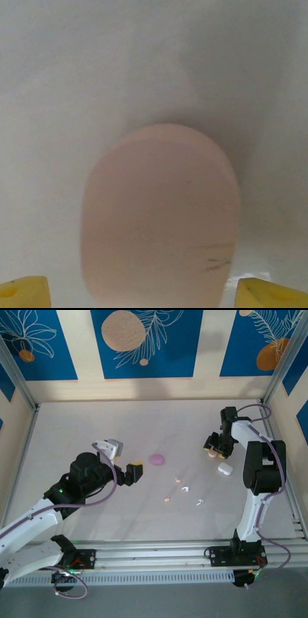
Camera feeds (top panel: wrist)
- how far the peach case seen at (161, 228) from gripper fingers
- The distance separating the peach case seen at (161, 228) from the fingertips is 2.6 centimetres.
